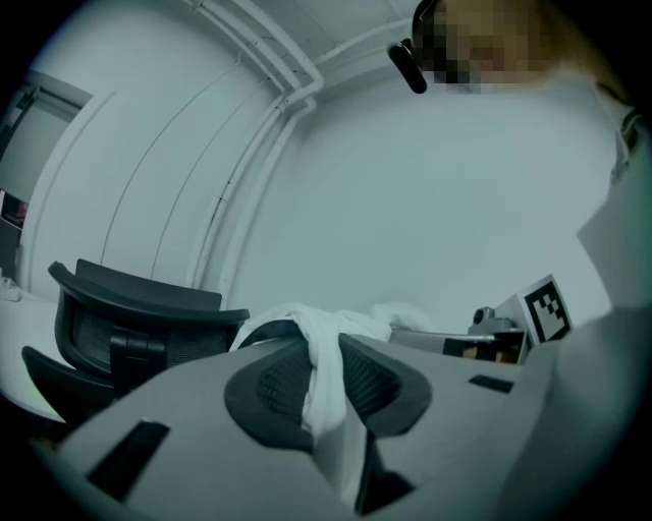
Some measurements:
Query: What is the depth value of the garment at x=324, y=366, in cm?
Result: Close to 8.9 cm.
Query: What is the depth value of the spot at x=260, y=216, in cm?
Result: Close to 109.8 cm.
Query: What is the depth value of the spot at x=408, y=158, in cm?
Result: Close to 72.6 cm.
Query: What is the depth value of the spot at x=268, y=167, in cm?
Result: Close to 103.6 cm.
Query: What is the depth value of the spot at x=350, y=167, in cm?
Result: Close to 92.6 cm.
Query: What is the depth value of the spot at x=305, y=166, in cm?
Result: Close to 119.2 cm.
